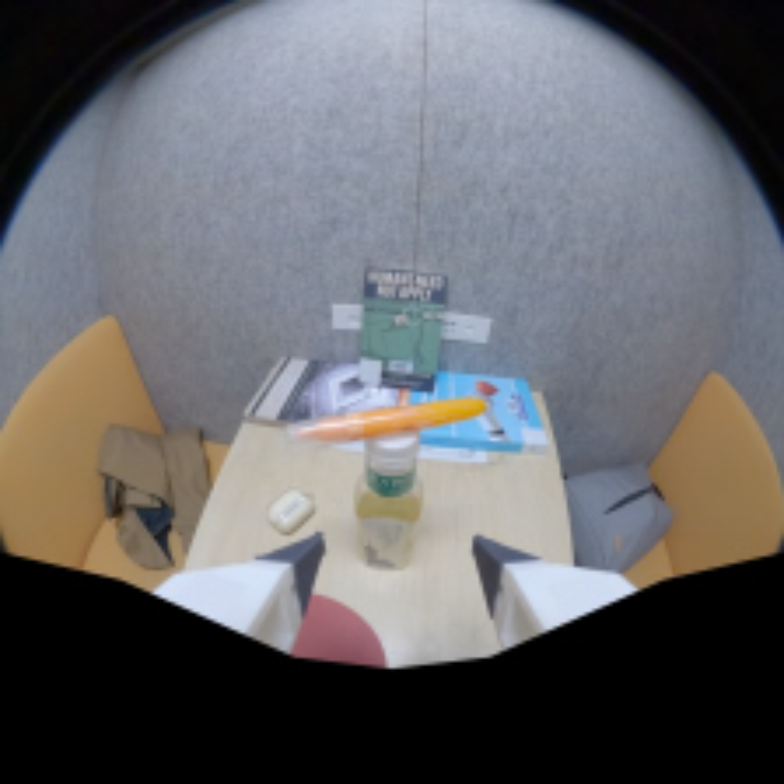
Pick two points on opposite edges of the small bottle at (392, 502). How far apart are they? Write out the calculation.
True span ~ 5.7 cm
Endpoints: (355, 502), (421, 502)
Span in the image = 421 - 355 = 66 px
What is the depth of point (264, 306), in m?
0.56
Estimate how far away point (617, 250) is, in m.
0.40
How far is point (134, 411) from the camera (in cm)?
71.2
